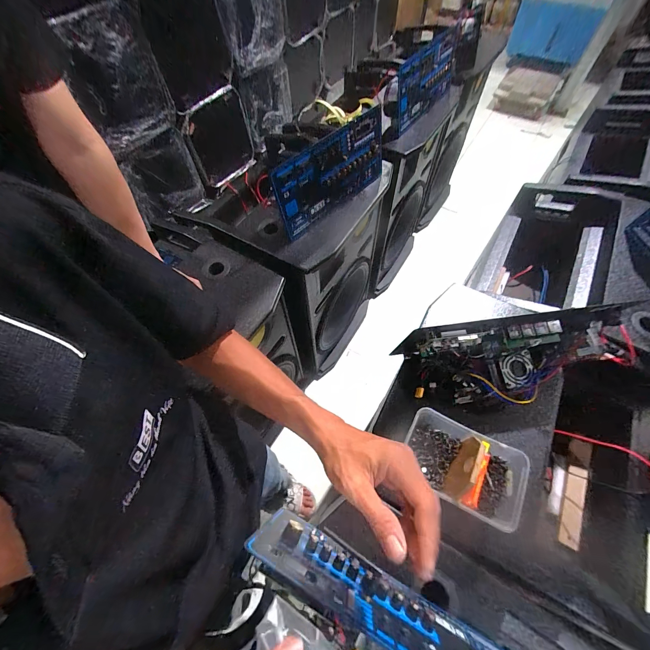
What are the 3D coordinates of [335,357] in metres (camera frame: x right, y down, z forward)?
(0.051, 0.152, 1.422)

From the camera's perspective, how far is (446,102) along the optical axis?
1108 millimetres

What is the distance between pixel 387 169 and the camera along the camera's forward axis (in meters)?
0.891

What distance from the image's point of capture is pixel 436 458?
50.5cm

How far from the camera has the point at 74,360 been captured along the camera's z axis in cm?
15.5

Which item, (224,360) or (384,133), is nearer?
(224,360)

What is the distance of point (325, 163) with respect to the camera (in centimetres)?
71.6

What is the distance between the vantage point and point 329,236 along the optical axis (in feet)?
2.620

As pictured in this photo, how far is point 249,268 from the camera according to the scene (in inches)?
29.56

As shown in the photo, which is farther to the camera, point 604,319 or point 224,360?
point 604,319

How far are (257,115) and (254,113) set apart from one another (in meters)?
0.019

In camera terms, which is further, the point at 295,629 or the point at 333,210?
the point at 333,210

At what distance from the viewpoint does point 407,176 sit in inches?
45.32

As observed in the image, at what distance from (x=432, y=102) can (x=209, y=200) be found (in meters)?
1.030

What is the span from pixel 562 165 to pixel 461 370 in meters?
1.047

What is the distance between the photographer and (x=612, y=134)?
1.082 m

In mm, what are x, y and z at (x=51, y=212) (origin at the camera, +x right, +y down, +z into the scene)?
(-160, -66, 177)

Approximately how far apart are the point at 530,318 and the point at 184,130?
1.390m

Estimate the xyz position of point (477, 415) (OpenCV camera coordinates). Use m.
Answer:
(0.286, 0.169, 0.565)

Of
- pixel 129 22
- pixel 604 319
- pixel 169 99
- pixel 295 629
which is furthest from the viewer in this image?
pixel 169 99

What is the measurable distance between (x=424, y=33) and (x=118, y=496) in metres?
2.056

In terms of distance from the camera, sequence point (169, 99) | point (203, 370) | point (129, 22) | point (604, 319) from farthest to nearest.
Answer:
1. point (169, 99)
2. point (129, 22)
3. point (604, 319)
4. point (203, 370)

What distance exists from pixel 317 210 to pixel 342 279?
34.3cm
